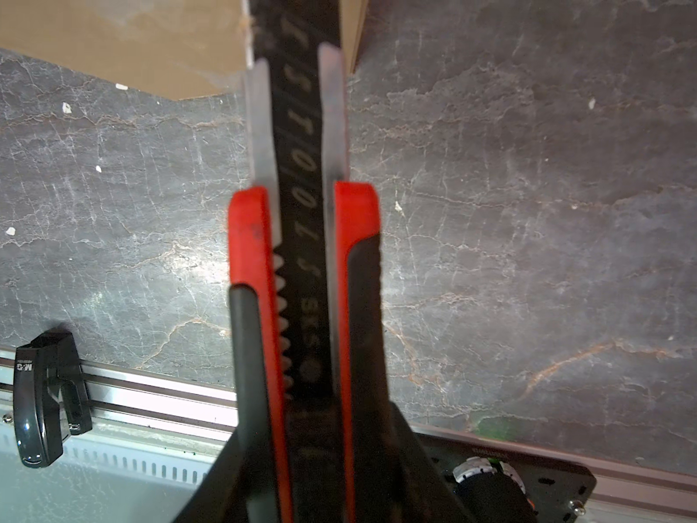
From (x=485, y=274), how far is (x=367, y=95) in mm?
157

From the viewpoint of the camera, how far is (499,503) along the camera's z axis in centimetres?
22.9

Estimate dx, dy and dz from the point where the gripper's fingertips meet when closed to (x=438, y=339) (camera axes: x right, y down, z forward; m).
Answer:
(0.087, 0.015, 0.171)

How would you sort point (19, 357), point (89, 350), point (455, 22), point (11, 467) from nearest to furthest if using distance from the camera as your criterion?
point (455, 22), point (19, 357), point (89, 350), point (11, 467)

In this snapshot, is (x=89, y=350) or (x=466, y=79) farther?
(x=89, y=350)

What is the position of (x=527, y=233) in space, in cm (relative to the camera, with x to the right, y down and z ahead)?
(13.4, -2.0, 23.9)

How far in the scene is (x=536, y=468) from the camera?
30.0 cm

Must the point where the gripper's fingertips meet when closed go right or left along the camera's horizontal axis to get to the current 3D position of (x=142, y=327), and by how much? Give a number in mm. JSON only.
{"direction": "left", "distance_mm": 178}

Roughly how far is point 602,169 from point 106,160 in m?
0.366

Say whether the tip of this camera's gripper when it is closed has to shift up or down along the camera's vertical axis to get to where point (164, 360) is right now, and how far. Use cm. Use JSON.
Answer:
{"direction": "down", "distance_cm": 3.9}

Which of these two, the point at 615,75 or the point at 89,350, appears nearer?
the point at 615,75

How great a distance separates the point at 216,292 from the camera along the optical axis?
0.800ft

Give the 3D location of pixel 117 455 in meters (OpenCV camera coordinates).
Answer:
(-0.247, 0.194, 0.293)

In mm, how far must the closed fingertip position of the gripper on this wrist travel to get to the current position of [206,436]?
264

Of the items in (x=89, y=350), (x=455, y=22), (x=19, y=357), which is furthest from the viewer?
(x=89, y=350)

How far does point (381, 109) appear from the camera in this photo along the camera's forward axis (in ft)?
0.679

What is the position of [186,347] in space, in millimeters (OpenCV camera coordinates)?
(-150, 74, 259)

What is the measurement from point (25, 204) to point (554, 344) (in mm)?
456

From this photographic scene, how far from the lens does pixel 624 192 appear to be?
233mm

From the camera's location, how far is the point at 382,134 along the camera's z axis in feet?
0.697

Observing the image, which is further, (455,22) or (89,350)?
(89,350)

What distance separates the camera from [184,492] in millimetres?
311

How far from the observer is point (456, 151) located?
0.716ft

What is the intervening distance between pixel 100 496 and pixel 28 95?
38.6 cm

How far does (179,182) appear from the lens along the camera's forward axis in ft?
0.705

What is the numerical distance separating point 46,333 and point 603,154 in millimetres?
479

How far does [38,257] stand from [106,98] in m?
0.146
